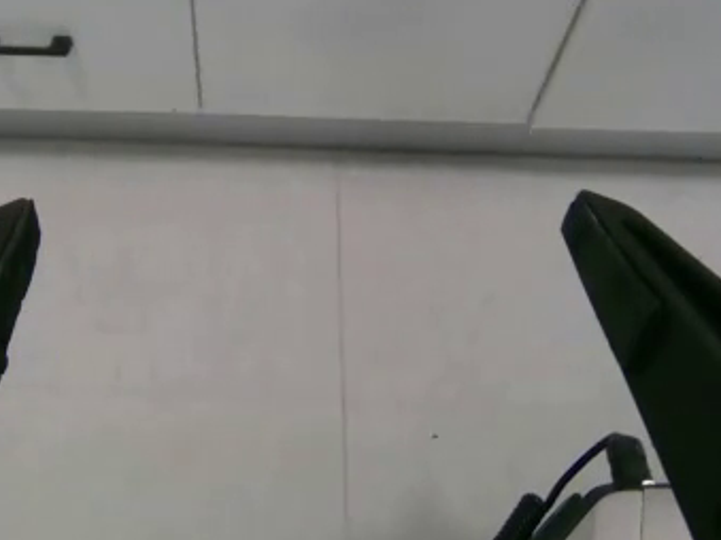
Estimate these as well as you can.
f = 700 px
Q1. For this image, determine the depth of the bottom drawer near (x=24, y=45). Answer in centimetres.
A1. 66.1 centimetres.

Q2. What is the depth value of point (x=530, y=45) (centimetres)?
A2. 72.6 centimetres.

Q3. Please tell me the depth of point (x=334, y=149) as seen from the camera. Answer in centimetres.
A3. 91.0 centimetres.

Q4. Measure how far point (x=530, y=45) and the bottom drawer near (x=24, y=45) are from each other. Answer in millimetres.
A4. 518 millimetres.

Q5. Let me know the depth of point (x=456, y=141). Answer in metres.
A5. 0.920 metres.

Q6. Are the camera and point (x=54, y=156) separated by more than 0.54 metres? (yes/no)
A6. Yes.

